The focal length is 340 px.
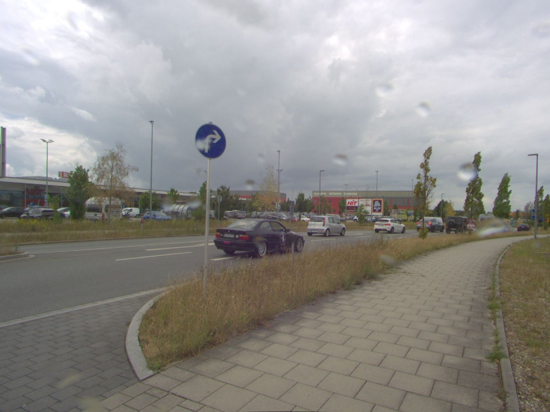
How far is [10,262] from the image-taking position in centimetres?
925

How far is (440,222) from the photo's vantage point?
163ft

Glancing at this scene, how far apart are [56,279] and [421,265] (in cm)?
995

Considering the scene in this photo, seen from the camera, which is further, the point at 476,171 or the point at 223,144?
the point at 476,171

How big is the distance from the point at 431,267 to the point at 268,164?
31728 mm

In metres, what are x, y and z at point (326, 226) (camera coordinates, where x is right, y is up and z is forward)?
(3.67, -1.39, 23.86)

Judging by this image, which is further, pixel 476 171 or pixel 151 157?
pixel 151 157

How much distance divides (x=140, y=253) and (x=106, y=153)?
59.4 ft

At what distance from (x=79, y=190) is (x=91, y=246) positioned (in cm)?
1765

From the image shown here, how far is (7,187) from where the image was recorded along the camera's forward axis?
62.5 meters

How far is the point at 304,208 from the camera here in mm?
53833

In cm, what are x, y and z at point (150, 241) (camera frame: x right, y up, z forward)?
(-617, -171, 1694)

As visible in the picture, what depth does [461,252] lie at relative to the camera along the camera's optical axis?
15384mm

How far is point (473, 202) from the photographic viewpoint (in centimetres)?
2896

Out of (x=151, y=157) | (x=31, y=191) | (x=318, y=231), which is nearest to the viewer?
(x=318, y=231)

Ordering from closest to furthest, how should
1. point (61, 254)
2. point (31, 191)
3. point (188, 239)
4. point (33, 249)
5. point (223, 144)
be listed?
1. point (223, 144)
2. point (61, 254)
3. point (33, 249)
4. point (188, 239)
5. point (31, 191)

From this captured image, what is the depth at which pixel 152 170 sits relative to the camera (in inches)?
1400

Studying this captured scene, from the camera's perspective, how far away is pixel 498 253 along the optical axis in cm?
1519

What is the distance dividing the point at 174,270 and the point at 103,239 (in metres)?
10.3

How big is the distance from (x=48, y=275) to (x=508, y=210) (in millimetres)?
41918

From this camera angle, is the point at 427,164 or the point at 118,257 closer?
the point at 118,257

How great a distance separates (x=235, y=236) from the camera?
37.3 ft

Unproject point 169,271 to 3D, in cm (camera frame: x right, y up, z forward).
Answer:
(-275, -165, 888)
